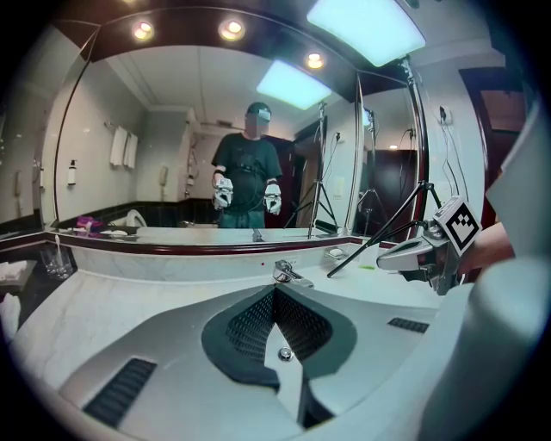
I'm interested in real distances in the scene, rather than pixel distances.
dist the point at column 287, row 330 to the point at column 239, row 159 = 97 centimetres
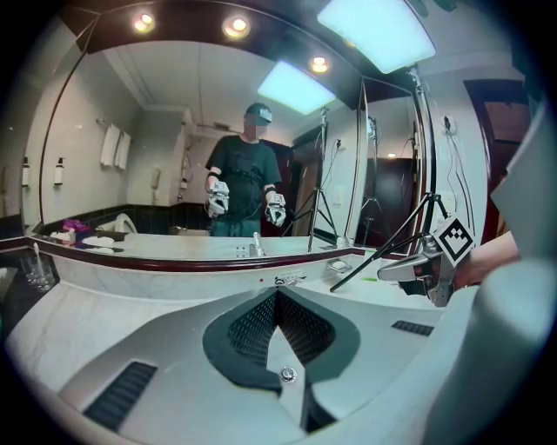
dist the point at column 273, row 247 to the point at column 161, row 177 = 156 centimetres
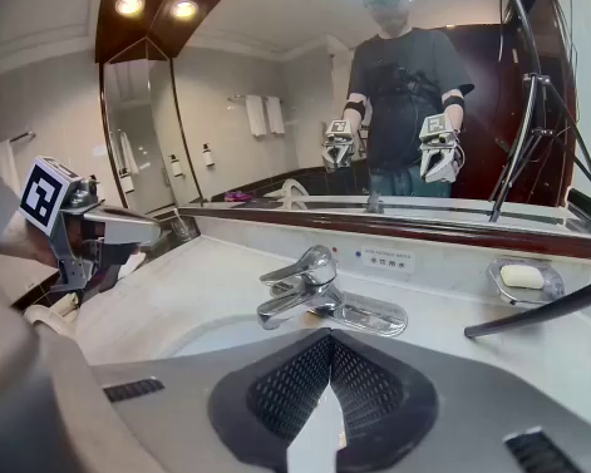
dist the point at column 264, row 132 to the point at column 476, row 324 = 187 centimetres
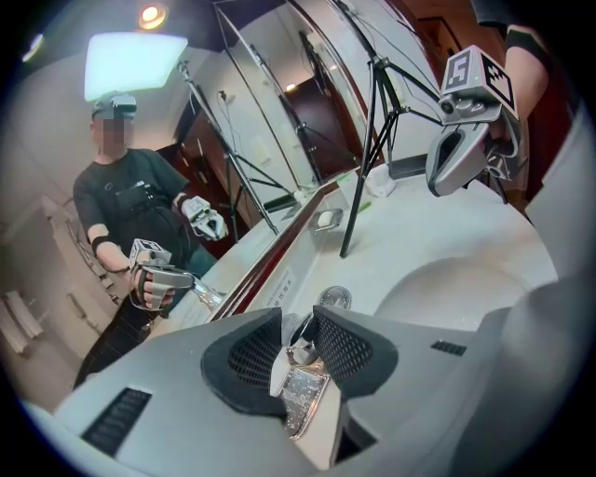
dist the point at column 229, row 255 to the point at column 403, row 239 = 70 centimetres
